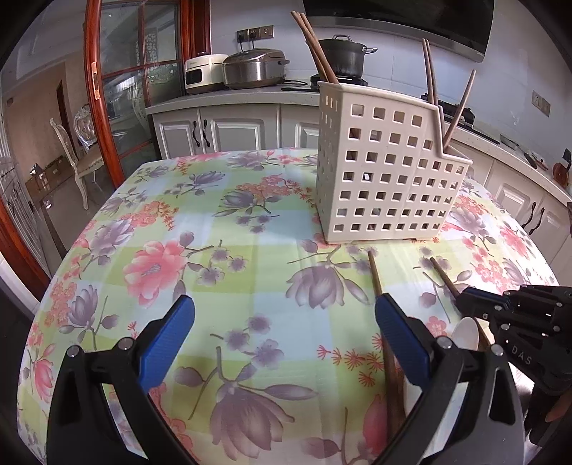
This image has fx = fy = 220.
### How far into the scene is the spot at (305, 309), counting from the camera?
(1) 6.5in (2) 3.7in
(1)

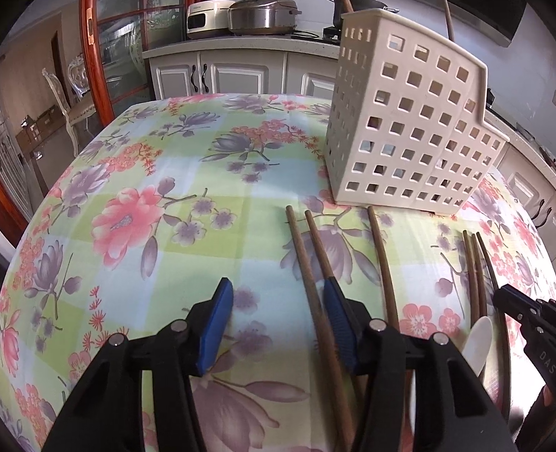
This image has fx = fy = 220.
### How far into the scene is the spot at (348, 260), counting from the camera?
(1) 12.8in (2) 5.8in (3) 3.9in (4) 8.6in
(2)

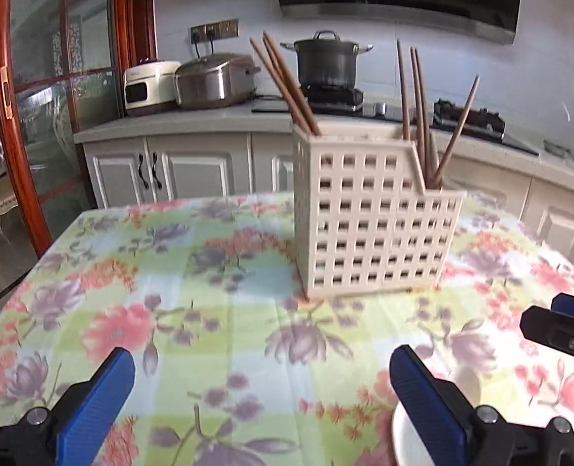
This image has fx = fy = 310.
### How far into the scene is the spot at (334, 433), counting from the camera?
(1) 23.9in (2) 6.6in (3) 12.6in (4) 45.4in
(2)

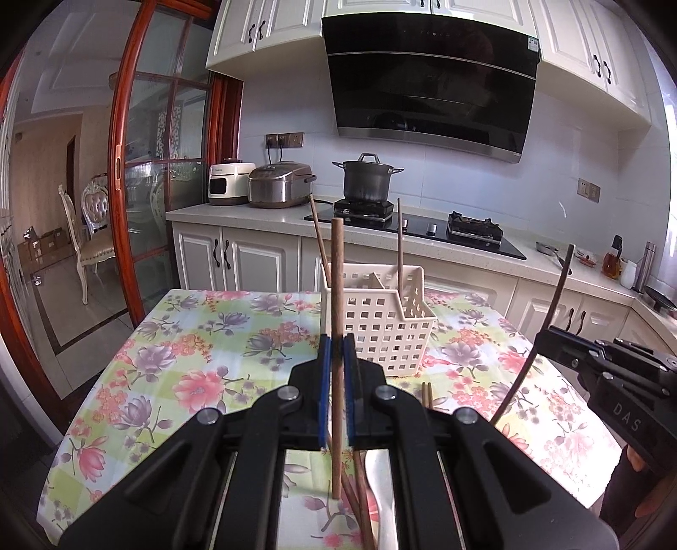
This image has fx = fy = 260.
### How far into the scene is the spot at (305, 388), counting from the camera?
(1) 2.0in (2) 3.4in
(2)

